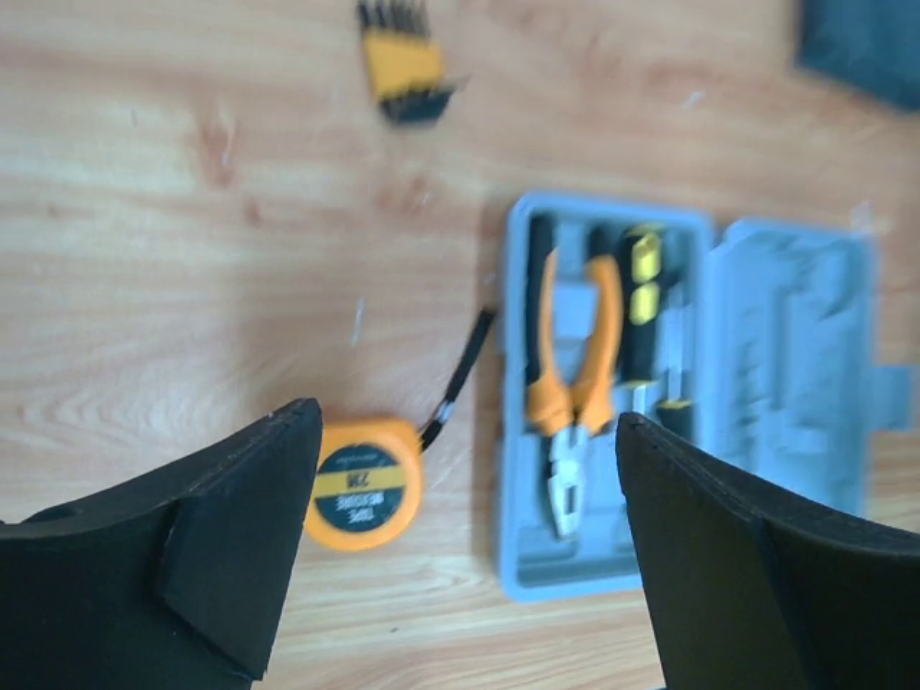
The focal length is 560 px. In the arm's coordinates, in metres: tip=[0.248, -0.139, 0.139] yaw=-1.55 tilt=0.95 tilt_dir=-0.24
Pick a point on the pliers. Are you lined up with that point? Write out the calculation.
Pliers: pixel (572, 413)
Going straight down, the gripper lands at: (379, 394)
Error right in the image ~ 0.095 m
Error up in the image ~ -0.009 m
Image right, in the arm's axes = (cos(yaw), sin(yaw)) = (cos(-1.55), sin(-1.55)) = (0.021, -1.000)
Image up, in the arm's axes = (-sin(yaw), cos(yaw)) = (1.000, 0.021)
Move = error right * image right + error up * image up = 0.095 * (0.021, -1.000) + (-0.009) * (1.000, 0.021) = (-0.007, -0.095) m
New position = tip + move = (0.248, -0.139) + (-0.007, -0.095) = (0.241, -0.234) m
Distance to move = sqrt((-0.007)**2 + (-0.095)**2) = 0.095 m
Lined up (within 0.02 m)? 0.095 >= 0.02, so no
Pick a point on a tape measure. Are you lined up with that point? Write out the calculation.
Tape measure: pixel (365, 499)
Going straight down, the gripper lands at: (379, 394)
Error right in the image ~ -0.008 m
Error up in the image ~ -0.046 m
Image right, in the arm's axes = (cos(yaw), sin(yaw)) = (cos(-1.55), sin(-1.55)) = (0.021, -1.000)
Image up, in the arm's axes = (-sin(yaw), cos(yaw)) = (1.000, 0.021)
Move = error right * image right + error up * image up = -0.008 * (0.021, -1.000) + (-0.046) * (1.000, 0.021) = (-0.046, 0.007) m
New position = tip + move = (0.248, -0.139) + (-0.046, 0.007) = (0.202, -0.132) m
Distance to move = sqrt((-0.046)**2 + 0.007**2) = 0.047 m
Lined up (within 0.02 m)? 0.047 >= 0.02, so no
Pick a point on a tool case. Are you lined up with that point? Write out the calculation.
Tool case: pixel (765, 341)
Going straight down, the gripper lands at: (379, 394)
Error right in the image ~ 0.232 m
Error up in the image ~ 0.032 m
Image right, in the arm's axes = (cos(yaw), sin(yaw)) = (cos(-1.55), sin(-1.55)) = (0.021, -1.000)
Image up, in the arm's axes = (-sin(yaw), cos(yaw)) = (1.000, 0.021)
Move = error right * image right + error up * image up = 0.232 * (0.021, -1.000) + 0.032 * (1.000, 0.021) = (0.037, -0.231) m
New position = tip + move = (0.248, -0.139) + (0.037, -0.231) = (0.285, -0.370) m
Distance to move = sqrt(0.037**2 + (-0.231)**2) = 0.234 m
Lined up (within 0.02 m)? 0.234 >= 0.02, so no
